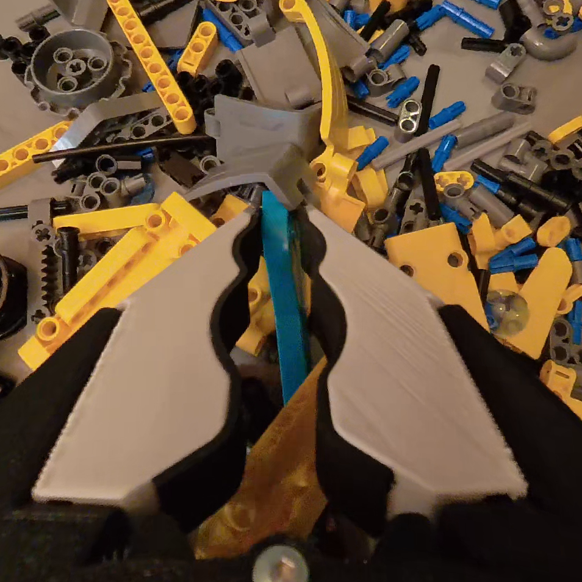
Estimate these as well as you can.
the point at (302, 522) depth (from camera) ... 12.1 cm
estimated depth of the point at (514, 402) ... 7.8 cm
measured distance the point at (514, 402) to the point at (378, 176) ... 12.1 cm
